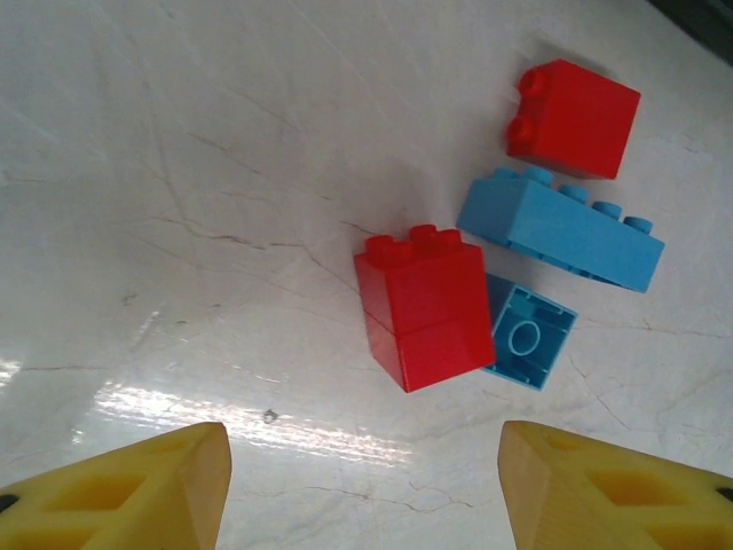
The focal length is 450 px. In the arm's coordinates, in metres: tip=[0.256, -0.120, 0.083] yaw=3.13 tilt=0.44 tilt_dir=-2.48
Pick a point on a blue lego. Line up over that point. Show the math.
Blue lego: pixel (515, 211)
Where the gripper would land: (295, 346)
Offset right in the picture ≈ 0.061 m
Offset up in the picture ≈ 0.046 m
Picture right, in the arm's axes = (cos(yaw), sin(yaw)) = (cos(3.13), sin(3.13)) = (-1.000, 0.012)
Picture up, in the arm's axes = (-sin(yaw), cos(yaw)) = (-0.012, -1.000)
Move = offset right × picture right + offset up × picture up = 0.061 × (-1.000, 0.012) + 0.046 × (-0.012, -1.000) = (-0.062, -0.045) m
Target = tip + move = (0.256, -0.120) + (-0.062, -0.045) = (0.194, -0.165) m
Distance to move = √((-0.062)² + (-0.045)²) = 0.077 m
Already lined up (within 0.02 m)? 0.077 ≥ 0.02, so no
